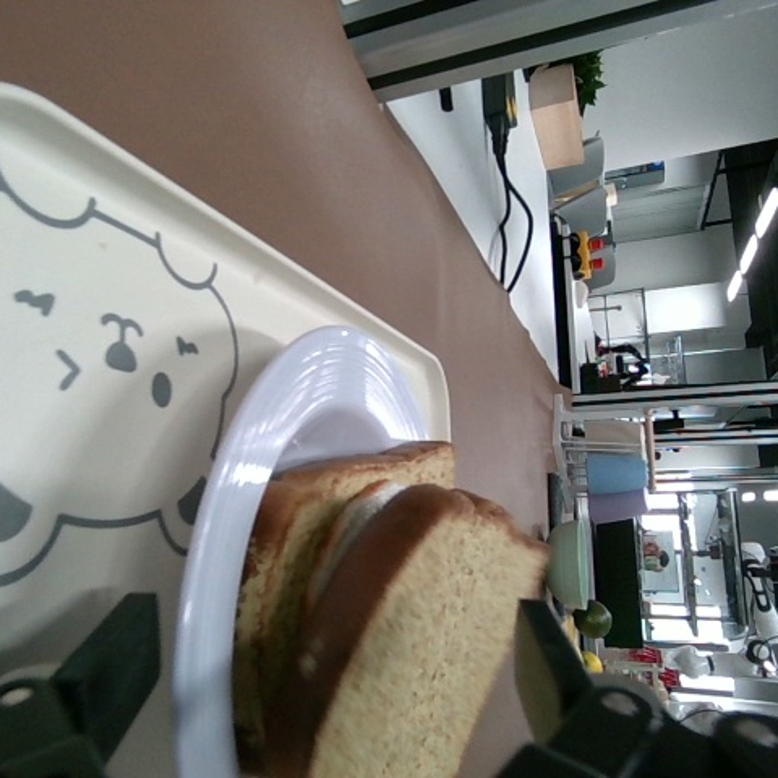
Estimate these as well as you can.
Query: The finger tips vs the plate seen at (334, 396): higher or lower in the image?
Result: In the image, the finger tips appear lower than the plate seen at (334, 396).
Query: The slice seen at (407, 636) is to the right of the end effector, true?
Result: yes
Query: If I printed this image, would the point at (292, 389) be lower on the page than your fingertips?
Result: No.
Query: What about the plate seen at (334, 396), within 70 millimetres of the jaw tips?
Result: no
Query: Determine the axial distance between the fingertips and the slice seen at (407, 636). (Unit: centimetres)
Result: It's 2.3 centimetres.
